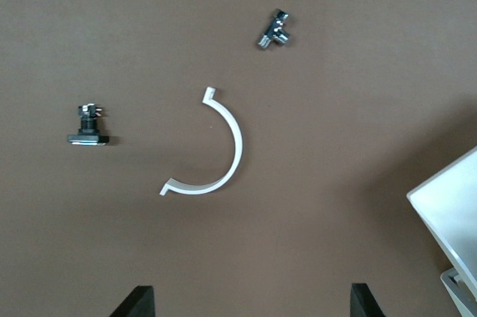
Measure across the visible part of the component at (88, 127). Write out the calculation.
Physical span ≈ 6.5 cm
Edge pixels: (88, 104), (88, 145)
Span in the image = 145 - 104 = 41 px
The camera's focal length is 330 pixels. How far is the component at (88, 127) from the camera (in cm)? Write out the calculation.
Depth = focal length * physical span / span in the image = 330 * 6.5 / 41 = 52.3 cm
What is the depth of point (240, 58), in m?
0.512
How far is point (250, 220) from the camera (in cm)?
57.3
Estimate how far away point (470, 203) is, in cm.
39.9
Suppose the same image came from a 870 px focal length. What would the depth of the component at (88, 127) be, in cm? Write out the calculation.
Depth = focal length * physical span / span in the image = 870 * 6.5 / 41 = 137.9 cm
